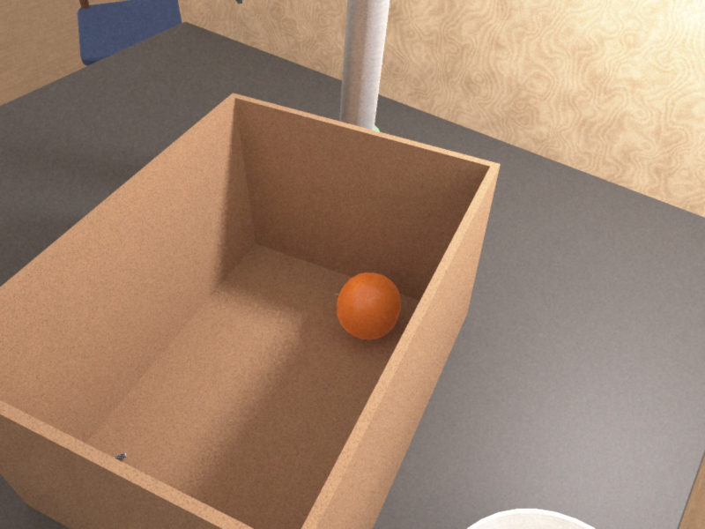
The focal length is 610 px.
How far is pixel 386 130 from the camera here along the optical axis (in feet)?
3.326

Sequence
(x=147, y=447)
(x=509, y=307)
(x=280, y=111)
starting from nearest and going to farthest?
(x=147, y=447) < (x=280, y=111) < (x=509, y=307)

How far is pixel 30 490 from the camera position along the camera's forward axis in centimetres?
51.4

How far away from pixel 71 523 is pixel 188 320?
0.250 meters

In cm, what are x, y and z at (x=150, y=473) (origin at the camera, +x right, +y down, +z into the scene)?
(-19.5, 20.1, 58.7)

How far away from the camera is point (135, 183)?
555 mm

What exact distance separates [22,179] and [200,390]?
0.496 metres

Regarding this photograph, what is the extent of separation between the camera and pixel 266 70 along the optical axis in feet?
3.794

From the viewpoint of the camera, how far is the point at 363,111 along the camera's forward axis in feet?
2.342

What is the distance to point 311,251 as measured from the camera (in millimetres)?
774

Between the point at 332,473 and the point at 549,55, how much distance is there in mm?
719

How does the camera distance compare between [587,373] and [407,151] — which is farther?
[587,373]

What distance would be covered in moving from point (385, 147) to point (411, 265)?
157mm

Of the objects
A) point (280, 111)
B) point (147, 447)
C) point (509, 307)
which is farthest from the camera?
point (509, 307)

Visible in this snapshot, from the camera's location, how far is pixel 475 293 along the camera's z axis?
2.491 ft

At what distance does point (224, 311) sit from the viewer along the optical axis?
28.75 inches

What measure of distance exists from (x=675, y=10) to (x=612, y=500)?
574mm

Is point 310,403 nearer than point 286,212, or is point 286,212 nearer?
point 310,403

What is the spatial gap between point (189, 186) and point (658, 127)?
0.629 m

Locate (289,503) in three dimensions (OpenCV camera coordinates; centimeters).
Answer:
(-5.9, 22.3, 56.7)

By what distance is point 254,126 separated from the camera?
0.676 meters

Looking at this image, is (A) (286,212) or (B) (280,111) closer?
(B) (280,111)

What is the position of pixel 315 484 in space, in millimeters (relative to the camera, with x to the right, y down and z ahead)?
(-35, 209, 580)
